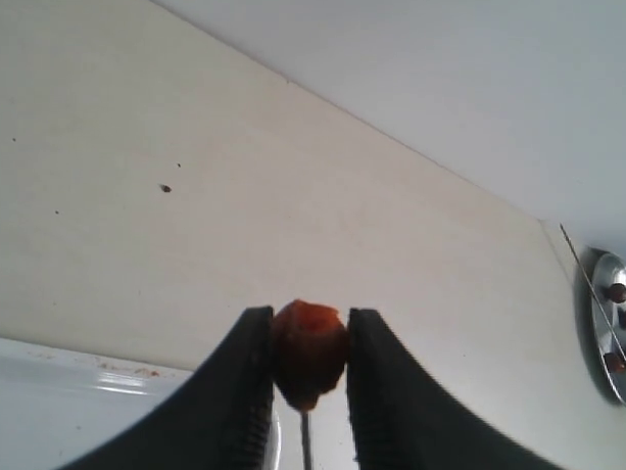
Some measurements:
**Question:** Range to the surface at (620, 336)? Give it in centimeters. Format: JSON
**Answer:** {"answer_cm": 69.9}

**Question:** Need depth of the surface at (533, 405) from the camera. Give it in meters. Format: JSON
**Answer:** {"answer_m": 0.521}

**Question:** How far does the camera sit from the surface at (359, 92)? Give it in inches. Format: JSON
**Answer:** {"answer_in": 14.9}

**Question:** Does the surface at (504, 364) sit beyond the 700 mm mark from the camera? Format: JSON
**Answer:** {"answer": false}

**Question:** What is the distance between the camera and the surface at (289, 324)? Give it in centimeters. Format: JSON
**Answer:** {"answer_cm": 11.2}

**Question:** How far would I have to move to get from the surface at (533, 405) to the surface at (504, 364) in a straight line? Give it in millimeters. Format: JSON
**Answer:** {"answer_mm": 62}

